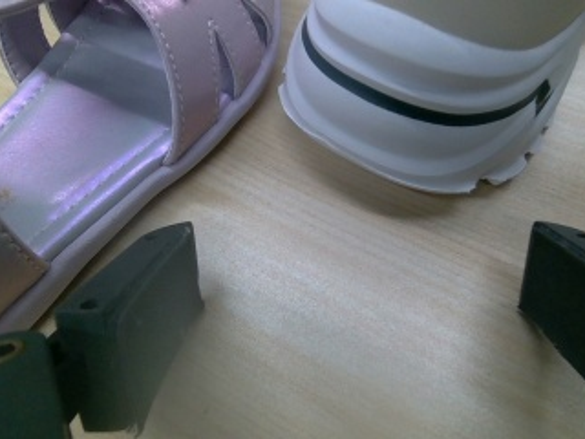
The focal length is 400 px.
In camera coordinates, the surface at (498, 167) has a depth of 4.1 inches.
The depth at the surface at (342, 26) is 3.5 inches.
Between the surface at (454, 42) and the surface at (335, 176), the distance is 2.0 inches.
The distance from the camera to the surface at (187, 105) is 4.0 inches.
The camera is separated from the surface at (335, 176) by 4.6 inches.
As the crow flies, the surface at (342, 26) to the surface at (99, 218) is 2.9 inches.
The picture puts the surface at (99, 218) at a depth of 4.1 inches.
The straight-line distance between the surface at (498, 167) and the surface at (452, 280) is 1.3 inches.
